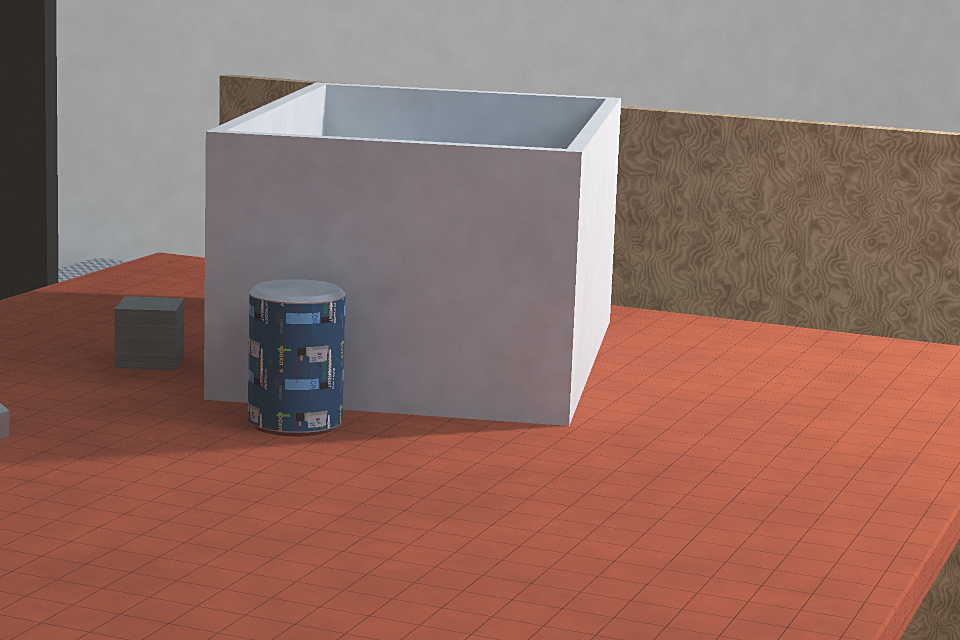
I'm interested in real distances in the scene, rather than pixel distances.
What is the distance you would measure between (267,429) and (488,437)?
0.17 meters

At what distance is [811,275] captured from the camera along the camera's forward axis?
7.191ft

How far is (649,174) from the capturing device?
2239 mm

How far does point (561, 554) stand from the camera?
1345mm

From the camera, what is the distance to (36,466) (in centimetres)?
149.5

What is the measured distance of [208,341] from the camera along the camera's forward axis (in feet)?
5.52

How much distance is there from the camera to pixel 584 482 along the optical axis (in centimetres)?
150.4

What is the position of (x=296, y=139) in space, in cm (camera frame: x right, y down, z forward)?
(-14.5, -14.3, 163.8)

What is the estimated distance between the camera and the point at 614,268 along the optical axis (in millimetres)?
2274

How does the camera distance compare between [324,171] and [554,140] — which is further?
[554,140]

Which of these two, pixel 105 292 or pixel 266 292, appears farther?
pixel 105 292

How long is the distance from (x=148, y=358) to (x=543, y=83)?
378.7 cm

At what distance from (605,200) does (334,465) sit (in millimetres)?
473

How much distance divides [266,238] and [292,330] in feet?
0.38

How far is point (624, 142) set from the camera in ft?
7.36

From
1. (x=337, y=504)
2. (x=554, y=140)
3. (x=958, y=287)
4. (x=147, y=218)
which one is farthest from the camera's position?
(x=147, y=218)

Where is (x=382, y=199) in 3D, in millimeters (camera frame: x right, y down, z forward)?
(-77, -95, 1638)
